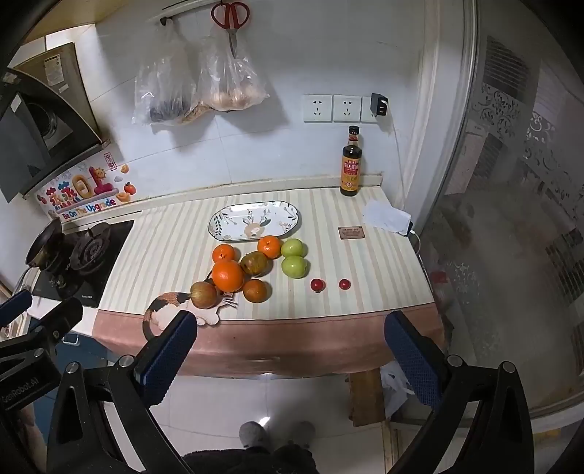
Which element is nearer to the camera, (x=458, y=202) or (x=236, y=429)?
(x=458, y=202)

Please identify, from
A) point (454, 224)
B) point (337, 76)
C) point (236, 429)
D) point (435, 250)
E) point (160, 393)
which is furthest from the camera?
point (236, 429)

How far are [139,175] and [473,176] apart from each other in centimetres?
115.2

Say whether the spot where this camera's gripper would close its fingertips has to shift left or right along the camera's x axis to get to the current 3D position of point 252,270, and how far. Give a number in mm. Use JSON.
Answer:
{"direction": "left", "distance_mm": 94}

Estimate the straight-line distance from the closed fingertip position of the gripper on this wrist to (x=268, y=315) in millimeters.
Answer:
412

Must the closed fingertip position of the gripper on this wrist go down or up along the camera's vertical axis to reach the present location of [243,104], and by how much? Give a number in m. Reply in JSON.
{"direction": "up", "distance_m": 0.404}

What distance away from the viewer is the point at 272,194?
814mm

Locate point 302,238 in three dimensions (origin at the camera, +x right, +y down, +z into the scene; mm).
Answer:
(38, -29, 667)

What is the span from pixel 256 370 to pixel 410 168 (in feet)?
2.454

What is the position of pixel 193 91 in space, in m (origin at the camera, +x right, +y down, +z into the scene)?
(-0.264, -0.432, 0.471)

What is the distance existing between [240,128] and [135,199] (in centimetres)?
56.9

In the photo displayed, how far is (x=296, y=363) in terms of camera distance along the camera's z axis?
1.610 ft

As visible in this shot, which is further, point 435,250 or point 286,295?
point 435,250

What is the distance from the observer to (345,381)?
1078 mm

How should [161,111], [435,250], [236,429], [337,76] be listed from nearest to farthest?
[161,111] → [337,76] → [435,250] → [236,429]

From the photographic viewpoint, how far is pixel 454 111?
419 mm

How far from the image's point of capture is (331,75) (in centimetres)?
50.7

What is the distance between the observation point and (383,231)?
26.09 inches

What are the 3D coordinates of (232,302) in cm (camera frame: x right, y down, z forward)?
(-14.3, 13.7, 54.7)

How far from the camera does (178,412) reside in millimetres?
952

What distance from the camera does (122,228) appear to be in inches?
30.42

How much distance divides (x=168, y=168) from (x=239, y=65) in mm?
475

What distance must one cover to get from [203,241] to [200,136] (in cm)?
35.1

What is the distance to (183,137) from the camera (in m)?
0.635

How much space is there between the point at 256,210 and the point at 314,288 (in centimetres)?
34.4

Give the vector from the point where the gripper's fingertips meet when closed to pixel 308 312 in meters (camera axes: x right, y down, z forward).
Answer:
(0.042, 0.115, 0.389)

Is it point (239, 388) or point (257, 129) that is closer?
point (257, 129)
